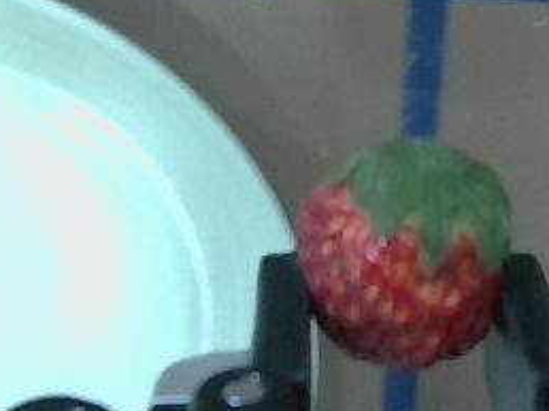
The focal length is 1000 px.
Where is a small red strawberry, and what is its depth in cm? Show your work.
Pixel: (405, 233)
Edges: (403, 141), (403, 367)
Span in the image = 367 - 141 = 226 px
True span: about 3.4 cm
Depth = focal length * true span / span in the image = 1000 * 3.4 / 226 = 15.0 cm
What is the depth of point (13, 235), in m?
0.261
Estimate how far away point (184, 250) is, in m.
0.258
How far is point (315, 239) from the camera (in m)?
0.148
